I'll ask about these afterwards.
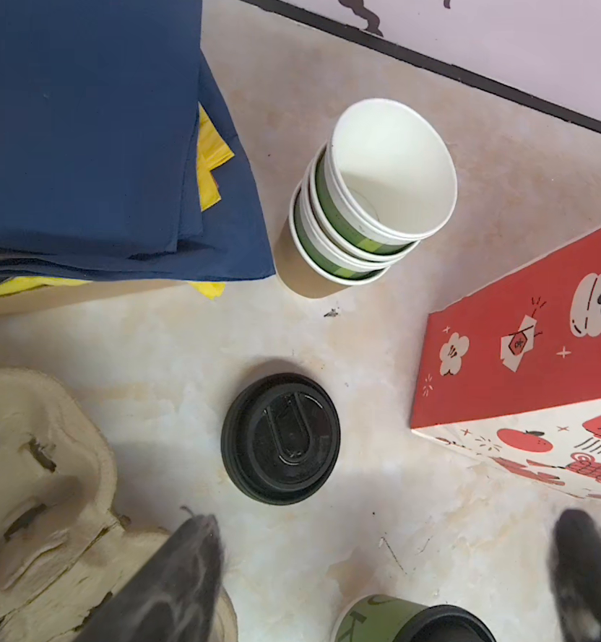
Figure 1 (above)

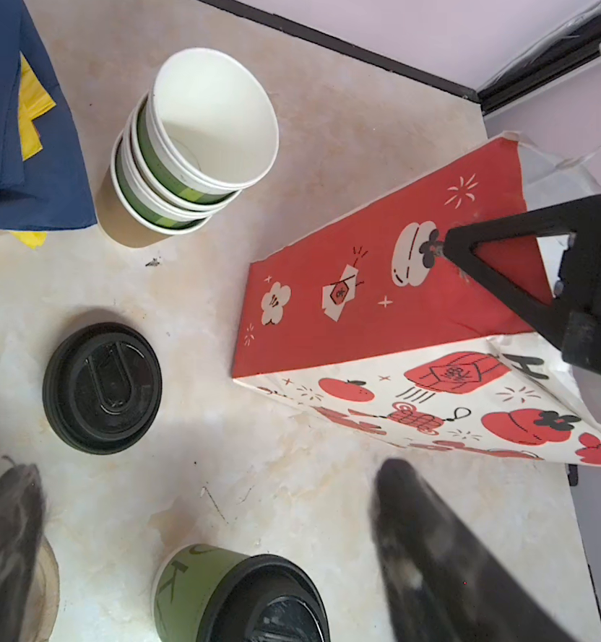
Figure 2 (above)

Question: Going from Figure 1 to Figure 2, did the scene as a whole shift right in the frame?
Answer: No.

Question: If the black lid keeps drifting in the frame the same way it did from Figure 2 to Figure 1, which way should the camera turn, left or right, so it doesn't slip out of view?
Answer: Right.

